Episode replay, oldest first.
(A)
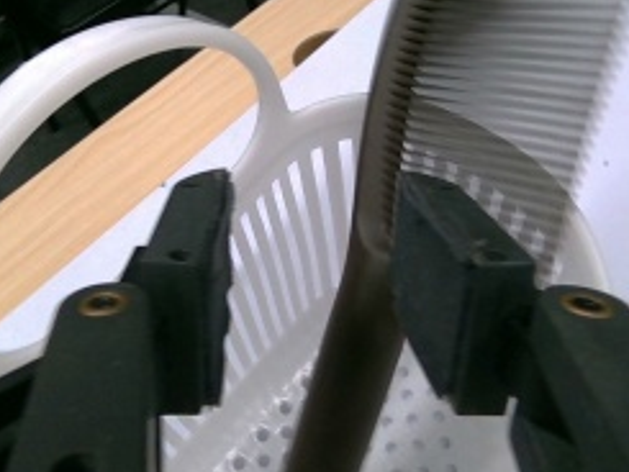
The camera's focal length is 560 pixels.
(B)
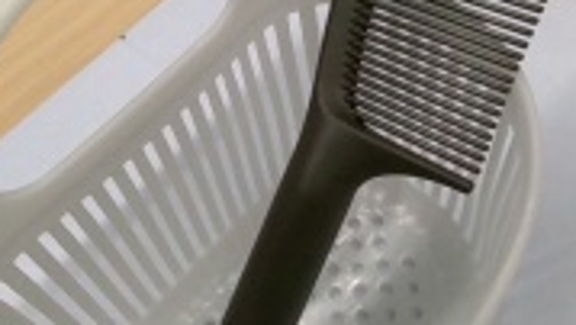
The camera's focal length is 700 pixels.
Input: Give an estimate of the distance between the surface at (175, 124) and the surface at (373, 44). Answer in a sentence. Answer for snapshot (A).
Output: I get 0.123 metres.
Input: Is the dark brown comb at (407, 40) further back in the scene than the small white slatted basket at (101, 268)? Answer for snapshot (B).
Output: nope
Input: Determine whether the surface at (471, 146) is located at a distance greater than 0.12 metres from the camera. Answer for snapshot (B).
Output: yep
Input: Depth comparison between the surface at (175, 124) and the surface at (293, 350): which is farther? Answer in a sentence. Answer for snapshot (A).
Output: The surface at (175, 124) is further away.
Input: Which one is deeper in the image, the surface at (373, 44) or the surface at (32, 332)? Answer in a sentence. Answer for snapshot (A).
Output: The surface at (373, 44) lies farther out.
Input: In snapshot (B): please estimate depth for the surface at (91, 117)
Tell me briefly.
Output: Close to 0.284 metres.
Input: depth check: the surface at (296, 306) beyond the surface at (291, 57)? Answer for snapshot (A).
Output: nope
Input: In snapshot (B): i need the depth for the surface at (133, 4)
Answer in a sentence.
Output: Its depth is about 0.332 metres.
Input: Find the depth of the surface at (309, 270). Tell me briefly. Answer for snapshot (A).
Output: Somewhere near 0.172 metres.
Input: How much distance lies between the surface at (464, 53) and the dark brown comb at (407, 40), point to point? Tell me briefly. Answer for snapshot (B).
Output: About 0.013 metres, straight-line.
